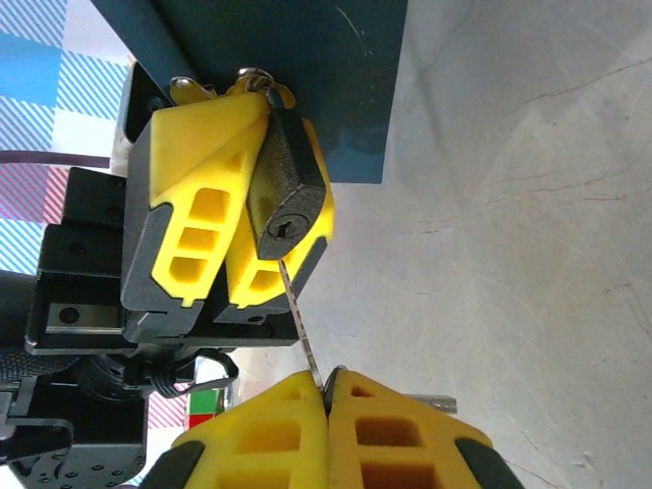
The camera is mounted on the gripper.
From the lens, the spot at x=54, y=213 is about 24.2 inches away.
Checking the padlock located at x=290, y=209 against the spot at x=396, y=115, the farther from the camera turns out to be the spot at x=396, y=115.
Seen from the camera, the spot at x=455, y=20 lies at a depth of 7.0 inches.
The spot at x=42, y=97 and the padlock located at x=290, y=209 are 26.5 inches apart.
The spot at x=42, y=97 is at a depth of 23.2 inches.
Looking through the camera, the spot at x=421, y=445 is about 2.5 inches away.
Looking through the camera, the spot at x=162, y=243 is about 4.4 inches away.
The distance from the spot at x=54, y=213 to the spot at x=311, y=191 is 26.1 inches.
